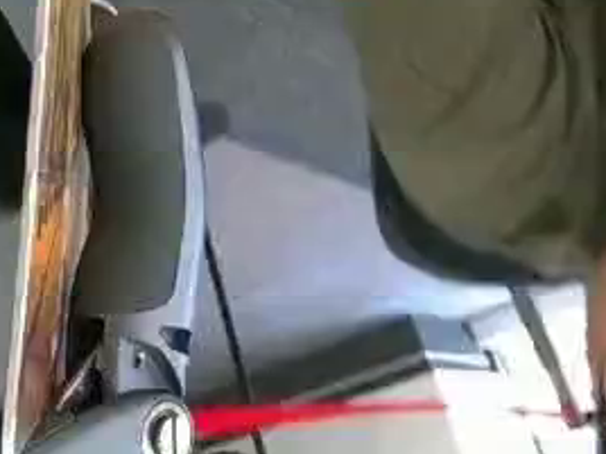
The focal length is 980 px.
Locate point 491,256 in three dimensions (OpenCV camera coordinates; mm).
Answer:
(127, 21, 743)

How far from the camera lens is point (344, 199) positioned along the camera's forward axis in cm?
318.8

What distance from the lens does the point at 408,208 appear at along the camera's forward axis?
27.97 inches

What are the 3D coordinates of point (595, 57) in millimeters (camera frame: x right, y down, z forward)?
(181, -110, 693)

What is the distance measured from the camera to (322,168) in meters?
2.919

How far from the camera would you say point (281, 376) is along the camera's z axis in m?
4.772

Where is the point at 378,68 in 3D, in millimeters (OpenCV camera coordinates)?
(42, -97, 630)

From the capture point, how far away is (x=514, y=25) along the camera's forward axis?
62.7 cm

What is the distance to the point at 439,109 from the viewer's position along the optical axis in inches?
25.01

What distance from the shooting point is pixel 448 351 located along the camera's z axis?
471.6 cm

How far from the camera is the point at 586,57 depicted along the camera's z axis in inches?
27.14

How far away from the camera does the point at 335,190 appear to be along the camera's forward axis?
3.093 m
